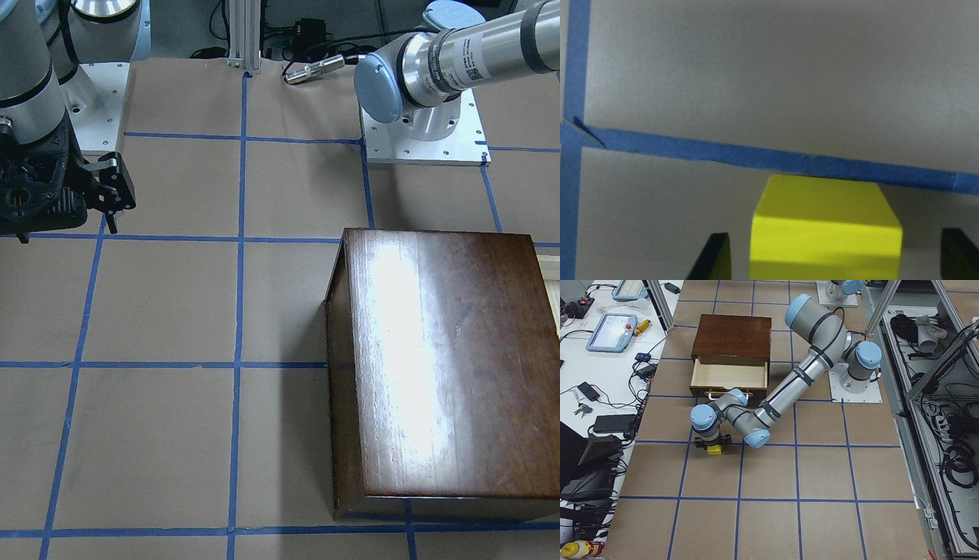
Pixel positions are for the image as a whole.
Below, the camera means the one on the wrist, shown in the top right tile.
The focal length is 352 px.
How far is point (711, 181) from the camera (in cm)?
17.4
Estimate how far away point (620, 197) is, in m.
0.175
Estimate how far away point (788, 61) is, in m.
0.169
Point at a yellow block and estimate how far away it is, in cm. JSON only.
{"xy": [826, 237], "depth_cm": 12.2}
